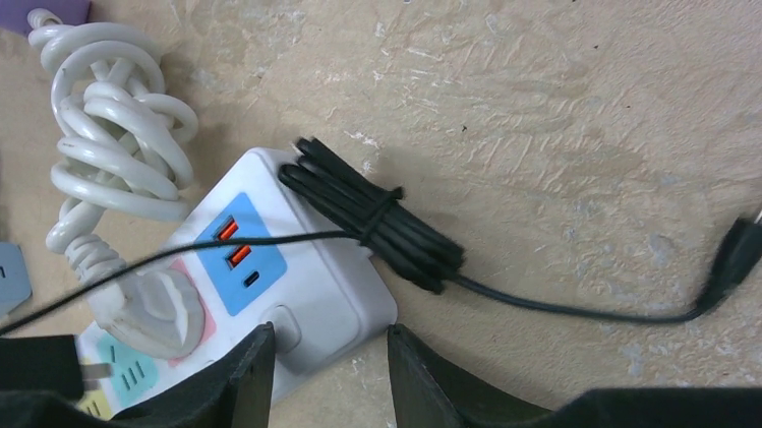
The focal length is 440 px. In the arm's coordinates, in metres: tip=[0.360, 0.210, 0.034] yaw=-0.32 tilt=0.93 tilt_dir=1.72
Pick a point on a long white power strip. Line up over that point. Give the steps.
Long white power strip: pixel (307, 287)
Spot straight below the gripper: (333, 328)
Offset right in the image ≈ -0.006 m
Offset up in the image ≈ 0.014 m
Image right, in the arm's axes = (cos(yaw), sin(yaw)) = (cos(-0.32), sin(-0.32)) = (0.949, -0.315)
Image up, in the arm's axes = (-sin(yaw), cos(yaw)) = (0.315, 0.949)
Move = offset right × image right + offset up × image up = -0.006 × (0.949, -0.315) + 0.014 × (0.315, 0.949) = (-0.001, 0.015) m
New position = tip + move = (0.360, 0.210) + (-0.001, 0.015) = (0.359, 0.225) m
Distance to move = √((-0.001)² + 0.015²) = 0.015 m
Lined up before the move (within 0.02 m)? 0.015 < 0.02, so yes
